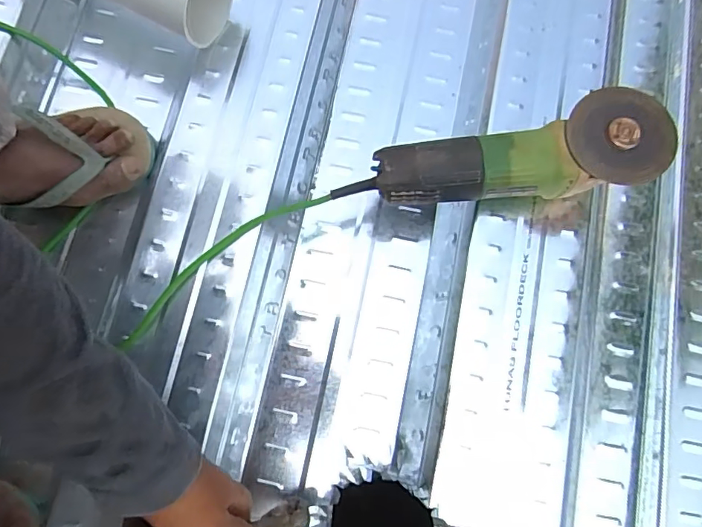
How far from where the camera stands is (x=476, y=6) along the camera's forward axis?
0.614m

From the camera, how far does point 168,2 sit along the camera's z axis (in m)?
0.498

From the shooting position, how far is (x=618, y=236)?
22.24 inches

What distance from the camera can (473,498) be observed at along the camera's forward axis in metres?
0.456

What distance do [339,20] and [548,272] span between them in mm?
384

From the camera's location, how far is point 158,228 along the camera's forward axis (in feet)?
1.660

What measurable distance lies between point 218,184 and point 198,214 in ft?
0.124

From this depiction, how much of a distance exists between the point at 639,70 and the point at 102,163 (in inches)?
25.20

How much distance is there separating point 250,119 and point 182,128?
74 mm

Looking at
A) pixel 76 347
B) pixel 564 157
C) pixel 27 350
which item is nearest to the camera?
pixel 27 350

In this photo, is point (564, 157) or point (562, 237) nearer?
point (564, 157)

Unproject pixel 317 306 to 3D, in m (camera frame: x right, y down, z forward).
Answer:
(-0.036, 0.046, 0.535)

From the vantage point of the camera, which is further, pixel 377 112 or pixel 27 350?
pixel 377 112

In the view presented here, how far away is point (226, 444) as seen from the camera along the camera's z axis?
0.485 meters

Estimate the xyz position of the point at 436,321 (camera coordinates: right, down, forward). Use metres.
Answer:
(0.088, 0.060, 0.514)

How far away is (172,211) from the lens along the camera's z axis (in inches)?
20.08

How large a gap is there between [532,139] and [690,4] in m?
0.364

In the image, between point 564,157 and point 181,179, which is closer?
point 564,157

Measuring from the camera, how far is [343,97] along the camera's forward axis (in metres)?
0.595

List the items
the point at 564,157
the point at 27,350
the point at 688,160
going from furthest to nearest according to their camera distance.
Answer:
the point at 688,160
the point at 564,157
the point at 27,350

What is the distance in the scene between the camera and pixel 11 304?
0.860 feet

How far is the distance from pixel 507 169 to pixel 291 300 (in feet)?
0.839

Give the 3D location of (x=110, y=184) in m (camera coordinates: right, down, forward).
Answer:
(-0.259, -0.085, 0.534)
